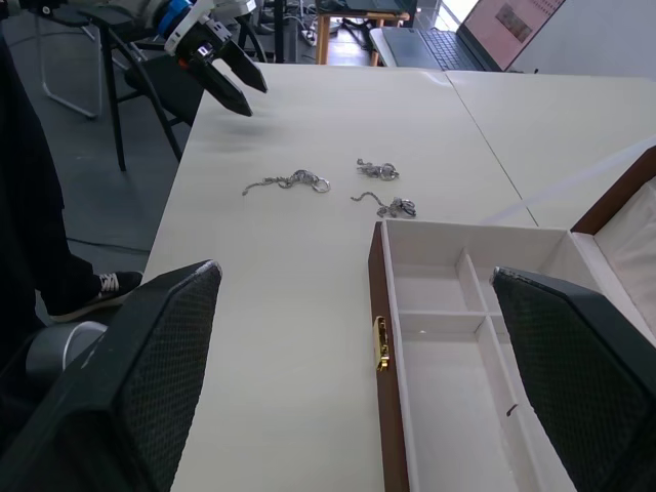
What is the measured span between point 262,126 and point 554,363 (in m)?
0.494

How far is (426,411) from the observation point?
276 mm

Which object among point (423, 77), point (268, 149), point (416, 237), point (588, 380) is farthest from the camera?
point (423, 77)

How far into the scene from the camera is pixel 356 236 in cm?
39.4

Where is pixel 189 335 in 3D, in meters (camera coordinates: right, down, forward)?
(-0.028, 0.019, 0.081)

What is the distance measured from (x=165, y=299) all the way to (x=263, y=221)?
1.086 feet

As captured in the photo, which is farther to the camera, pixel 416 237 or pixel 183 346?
pixel 416 237

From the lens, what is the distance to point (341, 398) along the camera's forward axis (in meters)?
0.280

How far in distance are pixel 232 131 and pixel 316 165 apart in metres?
0.126

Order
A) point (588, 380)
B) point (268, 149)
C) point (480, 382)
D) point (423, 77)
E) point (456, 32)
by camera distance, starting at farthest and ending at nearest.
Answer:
1. point (456, 32)
2. point (423, 77)
3. point (268, 149)
4. point (480, 382)
5. point (588, 380)

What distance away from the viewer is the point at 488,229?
33.8 centimetres

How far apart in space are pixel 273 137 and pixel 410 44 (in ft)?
2.930

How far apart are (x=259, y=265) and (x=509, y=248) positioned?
22.3 centimetres

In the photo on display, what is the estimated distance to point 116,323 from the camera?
0.067 meters

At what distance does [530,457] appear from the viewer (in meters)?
0.251

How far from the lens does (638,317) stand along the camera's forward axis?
290 mm

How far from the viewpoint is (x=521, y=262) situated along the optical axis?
0.367 metres

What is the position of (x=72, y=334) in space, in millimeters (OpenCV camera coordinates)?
(-258, 91, 399)

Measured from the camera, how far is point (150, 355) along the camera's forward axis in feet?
0.207

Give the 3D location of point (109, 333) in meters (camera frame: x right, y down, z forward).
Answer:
(-0.036, 0.015, 0.065)

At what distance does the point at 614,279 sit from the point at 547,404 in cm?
29.9

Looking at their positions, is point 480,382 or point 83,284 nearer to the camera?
point 480,382

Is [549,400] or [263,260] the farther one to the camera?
[263,260]
